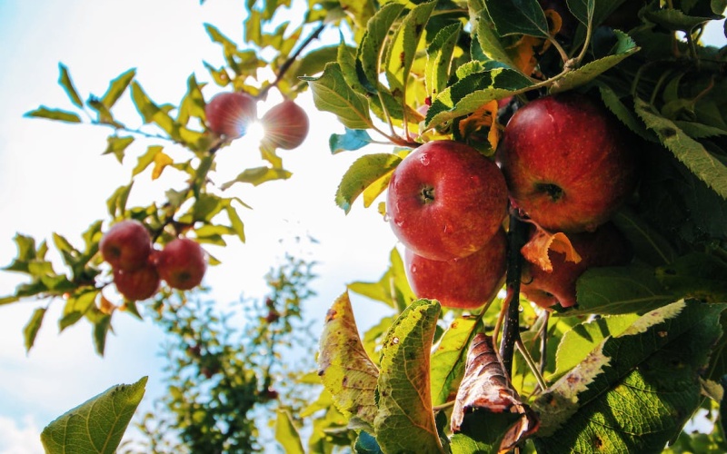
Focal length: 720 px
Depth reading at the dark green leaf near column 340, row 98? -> 17.0 inches
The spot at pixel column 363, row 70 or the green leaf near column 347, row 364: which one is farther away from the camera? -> the spot at pixel column 363, row 70
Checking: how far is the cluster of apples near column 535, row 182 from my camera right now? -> 15.6 inches
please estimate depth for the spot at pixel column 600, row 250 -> 16.3 inches
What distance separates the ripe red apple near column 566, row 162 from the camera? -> 15.0 inches
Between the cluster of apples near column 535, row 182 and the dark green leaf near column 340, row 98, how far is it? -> 4.9 inches
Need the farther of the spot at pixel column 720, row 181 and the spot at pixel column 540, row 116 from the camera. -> the spot at pixel column 540, row 116
